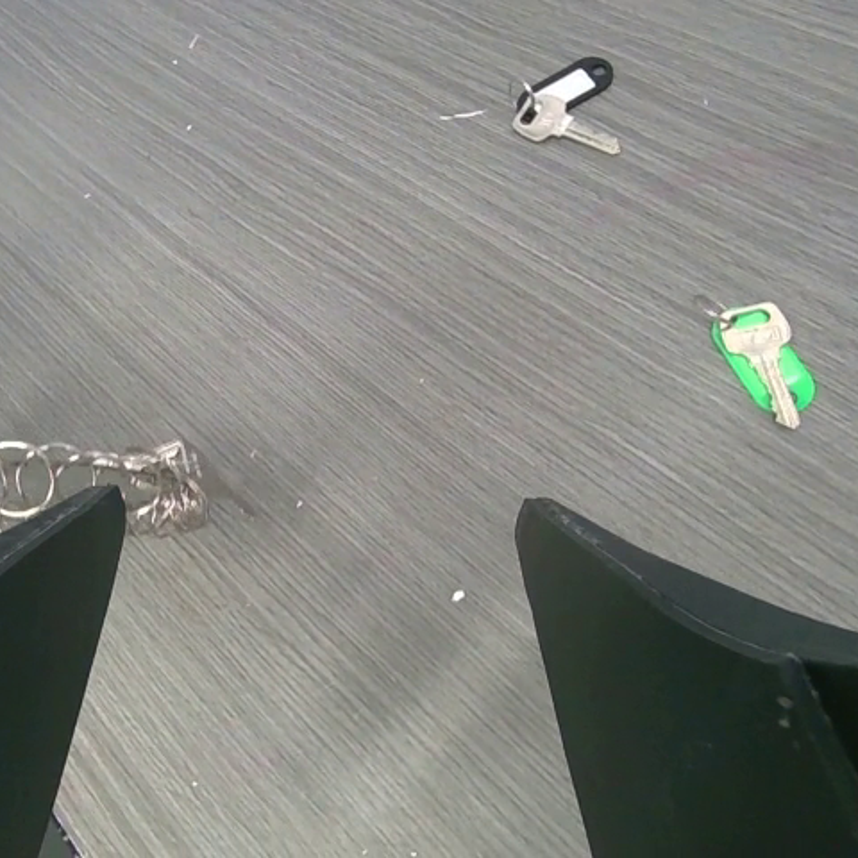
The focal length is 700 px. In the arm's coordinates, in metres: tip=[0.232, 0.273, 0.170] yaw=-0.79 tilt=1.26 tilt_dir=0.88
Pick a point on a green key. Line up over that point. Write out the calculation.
Green key: at (796, 376)
Where the gripper would land: (428, 604)
Gap right in the image ≈ 0.149 m
Gap up in the image ≈ 0.081 m
Image right, in the arm's axes = (cos(yaw), sin(yaw)) = (cos(-0.79), sin(-0.79)) = (0.704, -0.710)
Image up, in the arm's axes = (-sin(yaw), cos(yaw)) = (0.710, 0.704)
Move = gap right × image right + gap up × image up = 0.149 × (0.704, -0.710) + 0.081 × (0.710, 0.704) = (0.162, -0.049) m
Goal = tip + move = (0.232, 0.273) + (0.162, -0.049) = (0.394, 0.224) m
Length of the move = √(0.162² + (-0.049)²) = 0.169 m
Lined up already (within 0.02 m)? 0.169 ≥ 0.02, so no
